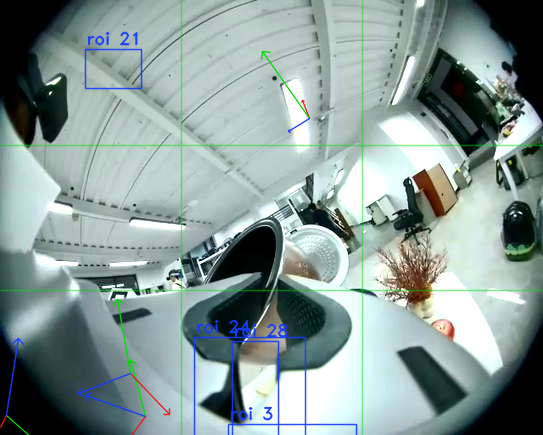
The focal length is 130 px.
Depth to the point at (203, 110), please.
Somewhere near 4 feet.
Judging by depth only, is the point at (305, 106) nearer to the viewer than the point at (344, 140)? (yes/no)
yes
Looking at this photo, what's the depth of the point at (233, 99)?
4 feet.
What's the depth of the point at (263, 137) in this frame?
6 feet or so.
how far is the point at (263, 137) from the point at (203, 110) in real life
Just about 3 feet.
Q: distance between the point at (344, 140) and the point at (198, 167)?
Best guess: 12 feet.
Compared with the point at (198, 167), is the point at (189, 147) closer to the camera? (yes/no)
yes
